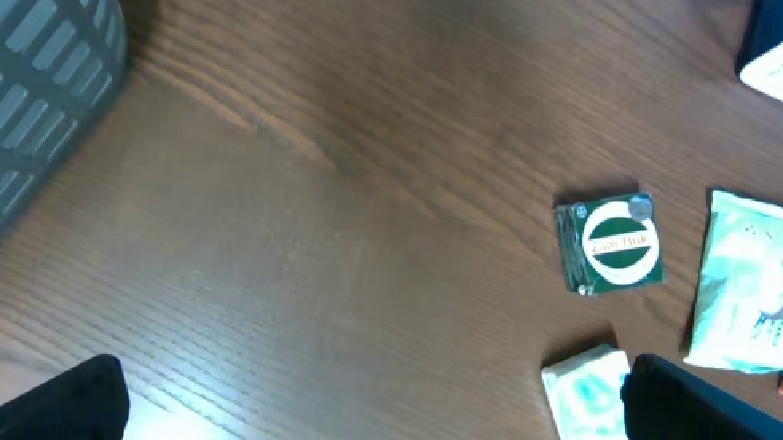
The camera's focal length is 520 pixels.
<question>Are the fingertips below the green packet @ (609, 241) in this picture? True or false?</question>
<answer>True.</answer>
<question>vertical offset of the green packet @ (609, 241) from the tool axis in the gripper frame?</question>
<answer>0.103 metres down.</answer>
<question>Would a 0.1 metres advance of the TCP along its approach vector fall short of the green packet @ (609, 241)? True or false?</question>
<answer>True.</answer>
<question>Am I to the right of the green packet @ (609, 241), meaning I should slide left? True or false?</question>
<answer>False.</answer>
